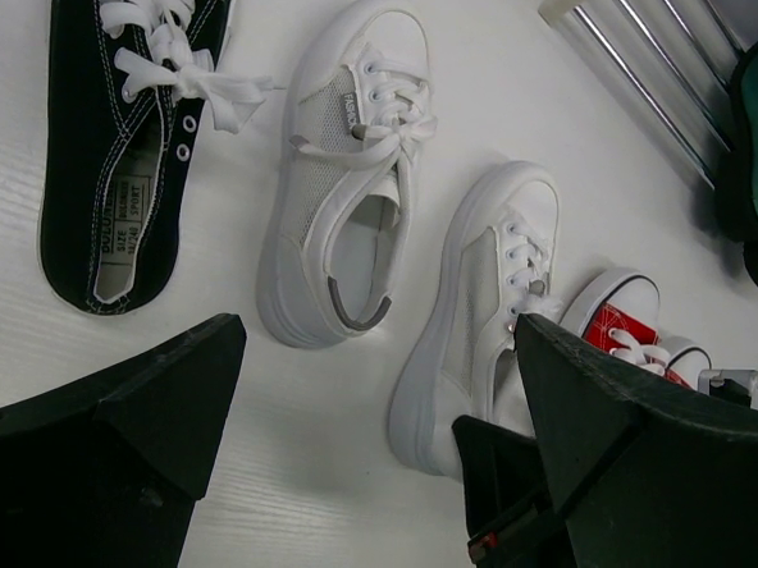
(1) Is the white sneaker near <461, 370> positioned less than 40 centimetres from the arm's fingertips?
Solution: yes
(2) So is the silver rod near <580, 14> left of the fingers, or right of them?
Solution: right
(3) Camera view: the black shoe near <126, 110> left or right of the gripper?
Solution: left
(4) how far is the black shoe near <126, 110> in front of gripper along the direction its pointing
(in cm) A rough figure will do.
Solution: 11 centimetres
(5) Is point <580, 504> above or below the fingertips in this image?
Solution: below
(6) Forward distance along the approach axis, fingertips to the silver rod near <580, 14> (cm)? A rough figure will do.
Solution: 38 centimetres
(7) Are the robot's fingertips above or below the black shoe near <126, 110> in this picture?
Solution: below
